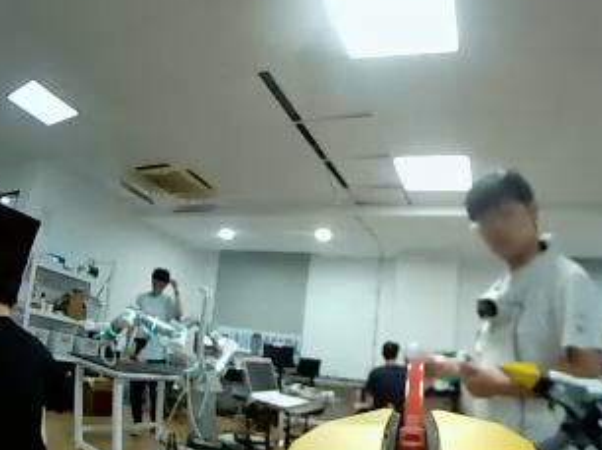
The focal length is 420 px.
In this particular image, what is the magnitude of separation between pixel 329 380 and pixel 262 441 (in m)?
2.400

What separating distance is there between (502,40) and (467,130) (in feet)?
3.068

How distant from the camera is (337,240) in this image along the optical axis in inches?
199.39

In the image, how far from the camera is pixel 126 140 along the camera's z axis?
3.582 m

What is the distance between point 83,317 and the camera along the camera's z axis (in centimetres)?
414.2

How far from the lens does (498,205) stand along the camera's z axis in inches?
38.17

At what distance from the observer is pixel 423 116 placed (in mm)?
2663

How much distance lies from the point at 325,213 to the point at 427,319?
178.9 centimetres

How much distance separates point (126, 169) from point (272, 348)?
9.148ft

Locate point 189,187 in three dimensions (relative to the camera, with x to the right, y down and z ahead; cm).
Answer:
(-123.0, -39.9, 444.5)

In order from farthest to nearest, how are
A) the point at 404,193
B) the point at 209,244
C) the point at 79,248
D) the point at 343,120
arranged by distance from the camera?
the point at 209,244 → the point at 79,248 → the point at 404,193 → the point at 343,120

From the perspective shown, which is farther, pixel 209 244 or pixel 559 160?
pixel 209 244

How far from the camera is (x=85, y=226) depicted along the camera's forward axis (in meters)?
4.636

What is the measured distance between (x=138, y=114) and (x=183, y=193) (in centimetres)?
155.6

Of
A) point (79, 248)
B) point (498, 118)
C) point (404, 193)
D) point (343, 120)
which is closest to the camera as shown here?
point (498, 118)

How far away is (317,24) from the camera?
6.610 ft

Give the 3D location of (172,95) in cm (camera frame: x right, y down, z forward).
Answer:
(-97.1, -91.0, 282.1)

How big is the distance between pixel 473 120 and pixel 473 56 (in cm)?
66.4

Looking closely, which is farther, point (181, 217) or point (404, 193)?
point (181, 217)

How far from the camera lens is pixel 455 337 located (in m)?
4.576

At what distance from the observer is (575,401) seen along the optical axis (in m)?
0.378

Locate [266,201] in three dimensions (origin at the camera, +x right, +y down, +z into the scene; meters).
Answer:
(-0.387, -0.258, 4.628)

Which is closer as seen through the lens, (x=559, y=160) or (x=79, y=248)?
(x=559, y=160)
